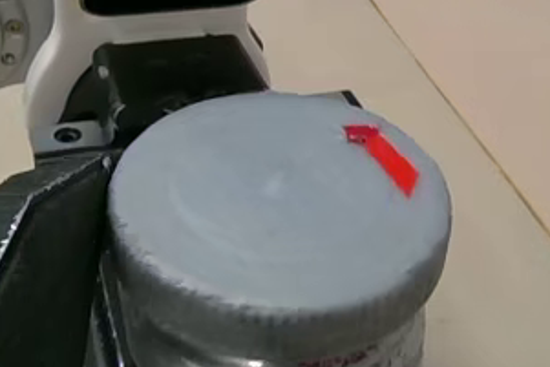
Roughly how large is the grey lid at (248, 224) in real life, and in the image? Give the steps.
Physical span: about 4.4 cm
Edges: (112, 224), (450, 224)
Apparent span = 450 - 112 = 338 px
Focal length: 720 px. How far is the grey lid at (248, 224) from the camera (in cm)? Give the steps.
Depth = focal length * physical span / apparent span = 720 * 4.4 / 338 = 9.4 cm
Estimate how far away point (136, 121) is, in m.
0.146
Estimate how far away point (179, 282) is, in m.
0.084
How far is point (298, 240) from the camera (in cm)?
9.1
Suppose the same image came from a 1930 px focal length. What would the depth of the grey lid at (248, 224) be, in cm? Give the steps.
Depth = focal length * physical span / apparent span = 1930 * 4.4 / 338 = 25.1 cm
